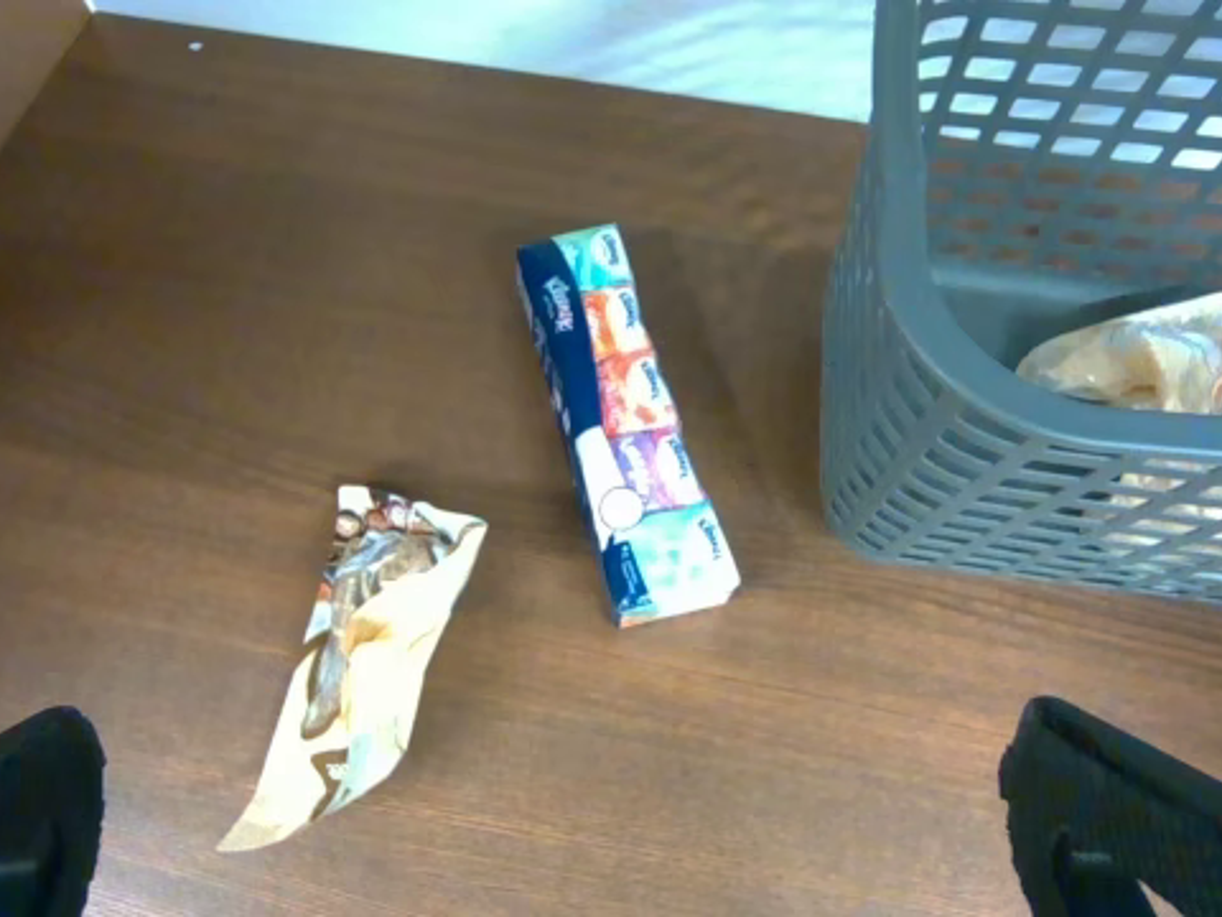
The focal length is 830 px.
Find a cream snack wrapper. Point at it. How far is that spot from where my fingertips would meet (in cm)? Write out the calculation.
Where the fingertips would meet: pixel (585, 753), depth ≈ 9.5 cm
Cream snack wrapper: pixel (406, 546), depth ≈ 47.9 cm
Forward = object depth - fingertip depth = 47.9 - 9.5 = 38.4 cm
Right of the fingertips ≈ -10.8 cm
Down from the fingertips ≈ 1.6 cm
Distance = sqrt(forward^2 + right^2 + down^2) = sqrt(38.4^2 + (-10.8)^2 + 1.6^2) = 39.9 cm
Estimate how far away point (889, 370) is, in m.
0.343
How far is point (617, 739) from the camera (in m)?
0.489
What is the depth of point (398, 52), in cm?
72.6
